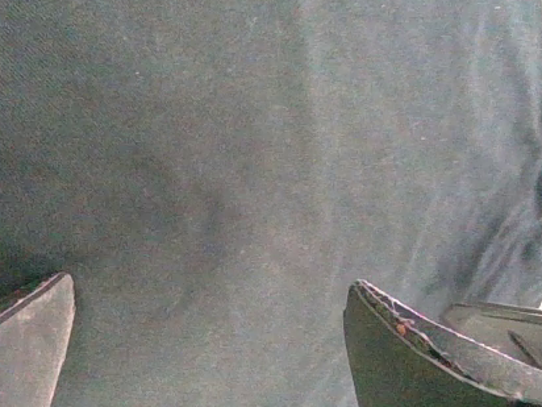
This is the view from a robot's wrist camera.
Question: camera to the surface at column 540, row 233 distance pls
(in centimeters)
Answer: That's 42.8 cm.

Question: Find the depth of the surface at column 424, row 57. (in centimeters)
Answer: Estimated at 23.1 cm.

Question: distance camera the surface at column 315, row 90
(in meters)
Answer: The depth is 0.191 m.

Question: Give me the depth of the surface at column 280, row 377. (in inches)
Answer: The depth is 9.7 in.

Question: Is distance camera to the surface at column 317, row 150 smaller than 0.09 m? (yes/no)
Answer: no

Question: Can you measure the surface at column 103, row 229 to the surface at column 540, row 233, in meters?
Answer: It's about 0.383 m.

